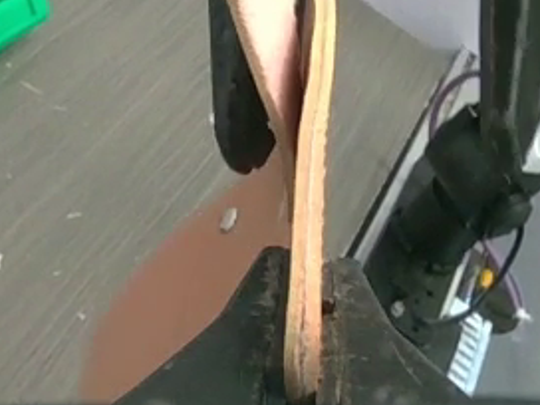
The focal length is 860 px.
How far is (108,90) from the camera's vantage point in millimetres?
672

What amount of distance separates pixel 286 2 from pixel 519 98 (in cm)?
4.3

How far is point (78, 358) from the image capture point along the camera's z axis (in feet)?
1.745

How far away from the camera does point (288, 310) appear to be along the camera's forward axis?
110mm

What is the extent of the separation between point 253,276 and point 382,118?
69.7 cm

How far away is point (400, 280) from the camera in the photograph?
67.4 centimetres

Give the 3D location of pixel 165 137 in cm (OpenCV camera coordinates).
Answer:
(-8.0, -5.1, 66.8)

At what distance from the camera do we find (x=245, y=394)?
83 mm

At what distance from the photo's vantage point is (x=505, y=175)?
597 mm

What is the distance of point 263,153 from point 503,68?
4.9 centimetres

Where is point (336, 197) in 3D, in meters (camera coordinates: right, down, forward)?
(0.056, -0.005, 0.716)

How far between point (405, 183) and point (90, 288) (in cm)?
30.9

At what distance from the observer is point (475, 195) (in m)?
0.618

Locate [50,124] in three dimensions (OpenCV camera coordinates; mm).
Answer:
(-158, -58, 628)

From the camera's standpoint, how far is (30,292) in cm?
54.3

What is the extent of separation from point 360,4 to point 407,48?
7.0cm

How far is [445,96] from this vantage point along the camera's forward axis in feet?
2.808
